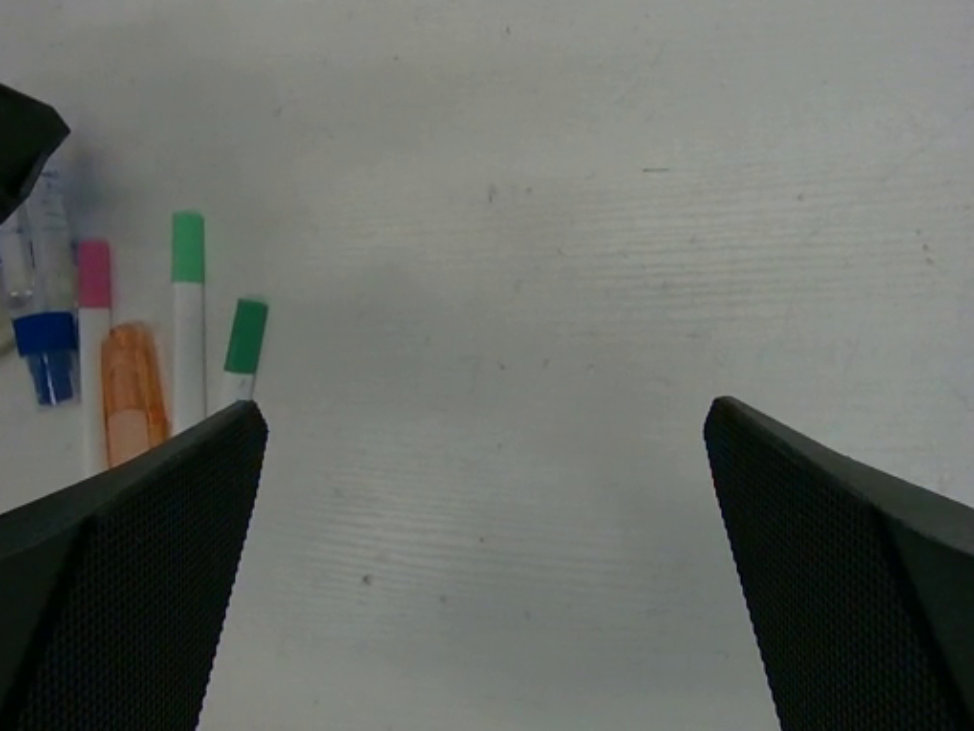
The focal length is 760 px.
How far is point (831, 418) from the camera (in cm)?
26.1
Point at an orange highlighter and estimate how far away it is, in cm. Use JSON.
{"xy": [134, 408], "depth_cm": 31.3}
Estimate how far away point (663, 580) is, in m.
0.271
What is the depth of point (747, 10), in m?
0.276
